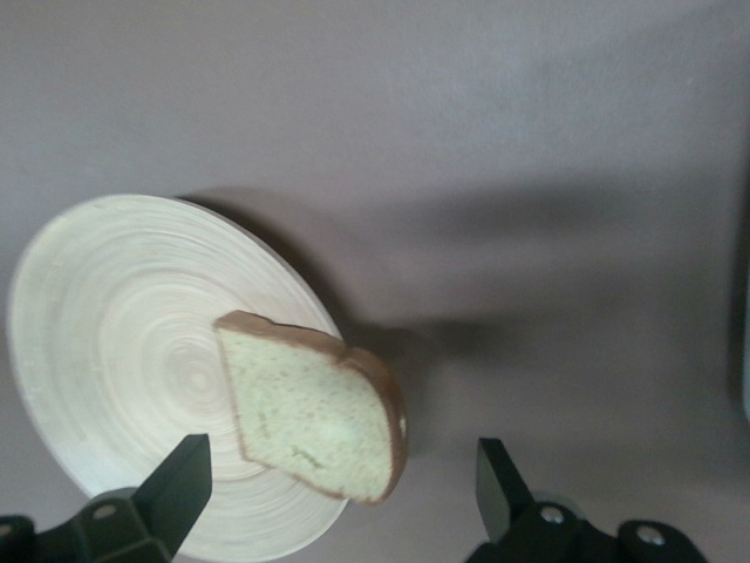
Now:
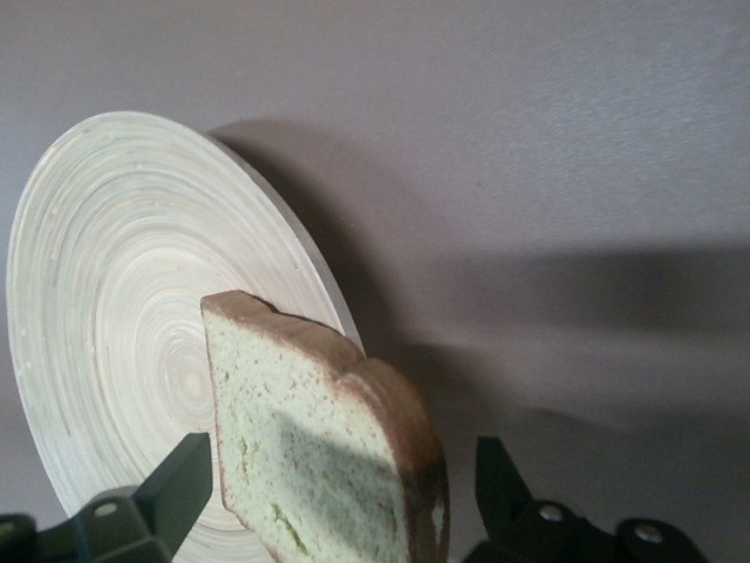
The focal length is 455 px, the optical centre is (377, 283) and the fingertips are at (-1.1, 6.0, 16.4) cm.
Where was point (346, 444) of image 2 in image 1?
[348, 396]
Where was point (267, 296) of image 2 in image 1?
[264, 313]
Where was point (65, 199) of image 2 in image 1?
[70, 255]
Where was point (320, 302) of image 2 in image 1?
[311, 316]
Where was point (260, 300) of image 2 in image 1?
[259, 316]
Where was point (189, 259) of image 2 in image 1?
[190, 291]
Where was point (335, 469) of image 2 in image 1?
[341, 412]
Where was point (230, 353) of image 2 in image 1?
[247, 355]
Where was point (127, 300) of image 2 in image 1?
[130, 326]
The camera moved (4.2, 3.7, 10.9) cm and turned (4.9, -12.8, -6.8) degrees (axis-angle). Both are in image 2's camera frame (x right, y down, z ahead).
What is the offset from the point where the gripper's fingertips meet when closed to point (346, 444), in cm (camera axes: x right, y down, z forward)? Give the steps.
Same point in image 1: (348, 396)
Lens distortion: small
Without the rotation = (348, 396) rotated by (-4.9, 12.8, 6.8) degrees = (435, 441)
Disparity in x = 435 - 346 = 89 px
Pixels from centre = 435 - 377 = 58 px
Depth = (focal length · move right - pixels from centre · move ahead) / disparity = (455 · 4.2 - 58 · 10.9) / 89 = (1911 - 632.2) / 89 = 1278.8 / 89 = 14.4 cm
Right of the camera = (x - centre x) · depth / focal length = (346 - 377) · 14.4 / 455 = -1.0 cm
Down from the camera = (y - centre y) · depth / focal length = (444 - 283) · 14.4 / 455 = 5.1 cm
Offset = (right, down, depth) - fingertips = (-1.0, 5.1, 14.4) - (-1.1, 6.0, 16.4) = (0.1, -0.9, -2.0) cm
Is that point where the fingertips would close? maybe
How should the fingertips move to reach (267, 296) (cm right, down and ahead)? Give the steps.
Same point in image 1: (264, 313)
Lens distortion: small
Without the rotation = (264, 313) rotated by (-4.9, 12.8, 6.8) degrees = (362, 344)
Disparity in x = 362 - 267 = 95 px
Pixels from centre = 362 - 377 = -15 px
Depth = (focal length · move right - pixels from centre · move ahead) / disparity = (455 · 4.2 - (-15) · 10.9) / 95 = (1911 - (-163.5)) / 95 = 2074.5 / 95 = 21.8 cm
Right of the camera = (x - centre x) · depth / focal length = (267 - 377) · 21.8 / 455 = -5.3 cm
Down from the camera = (y - centre y) · depth / focal length = (296 - 283) · 21.8 / 455 = 0.6 cm
Offset = (right, down, depth) - fingertips = (-5.3, 0.6, 21.8) - (-1.1, 6.0, 16.4) = (-4.2, -5.4, 5.4) cm
Is that point where the fingertips would close? no
